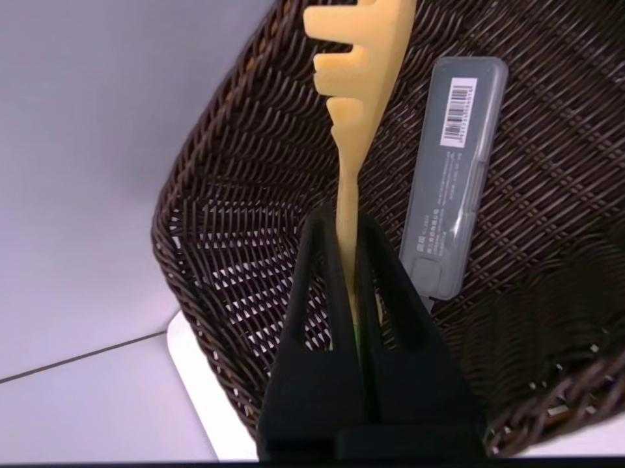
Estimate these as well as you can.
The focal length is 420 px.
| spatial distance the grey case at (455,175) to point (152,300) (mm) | 304 |
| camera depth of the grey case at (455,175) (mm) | 219 |
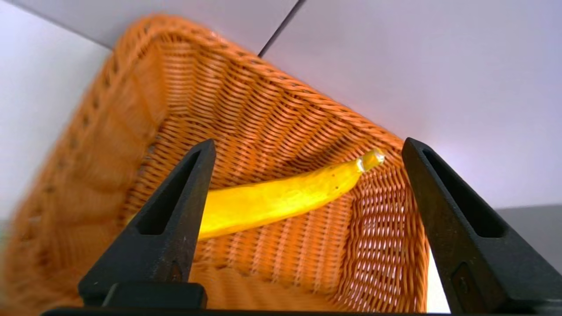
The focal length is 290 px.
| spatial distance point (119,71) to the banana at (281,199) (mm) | 153 |
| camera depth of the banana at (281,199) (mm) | 250 |
